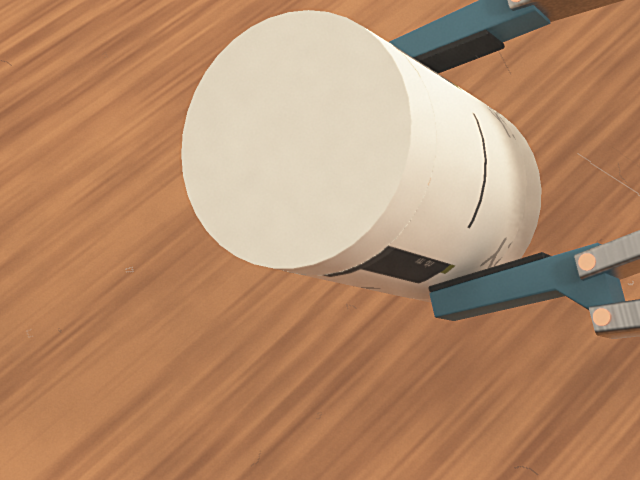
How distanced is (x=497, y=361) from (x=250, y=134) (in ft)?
0.814

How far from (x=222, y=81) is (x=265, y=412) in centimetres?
22.4

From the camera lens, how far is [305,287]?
0.550 meters

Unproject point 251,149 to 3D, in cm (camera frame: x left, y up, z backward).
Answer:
(1.7, 2.2, -31.1)

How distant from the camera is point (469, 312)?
13.79 inches

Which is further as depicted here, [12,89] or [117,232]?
[12,89]

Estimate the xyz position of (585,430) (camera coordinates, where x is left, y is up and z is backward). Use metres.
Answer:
(-0.108, -0.077, -0.509)

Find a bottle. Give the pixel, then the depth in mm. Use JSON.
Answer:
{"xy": [353, 161], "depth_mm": 297}

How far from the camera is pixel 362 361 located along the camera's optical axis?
0.527 metres

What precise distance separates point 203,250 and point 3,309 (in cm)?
9.0

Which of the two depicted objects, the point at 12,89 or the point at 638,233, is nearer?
the point at 638,233

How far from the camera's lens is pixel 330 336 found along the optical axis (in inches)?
21.04

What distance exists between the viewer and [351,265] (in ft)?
1.012

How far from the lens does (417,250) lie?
0.320 m

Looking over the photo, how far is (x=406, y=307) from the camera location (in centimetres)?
54.4

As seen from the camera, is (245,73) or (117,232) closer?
(245,73)

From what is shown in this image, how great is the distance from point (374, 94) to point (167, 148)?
31.2 cm

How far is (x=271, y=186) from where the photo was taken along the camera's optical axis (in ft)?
1.006
